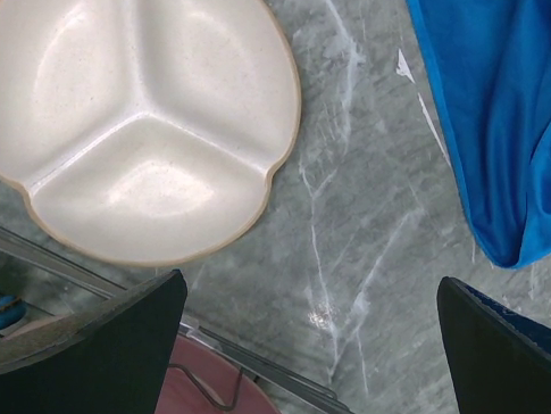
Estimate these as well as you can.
> Is the cream plate at (135, 91) less than 0.5 meters from the gripper's fingertips? (yes/no)
Yes
> In the direction the gripper is pointing, how far off is the blue cloth at (528, 38)?
Still 0.211 meters.
> How big is the sideways gap from the hand to the blue cloth at (528, 38), and which way?
Approximately 0.140 meters to the right.
